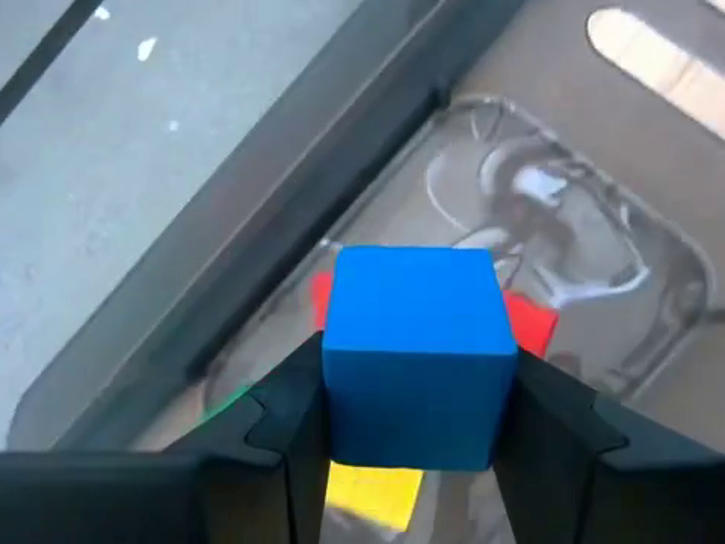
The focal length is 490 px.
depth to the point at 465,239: 18.8 cm
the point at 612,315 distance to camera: 17.6 cm
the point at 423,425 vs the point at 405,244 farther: the point at 405,244
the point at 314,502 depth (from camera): 8.0 cm
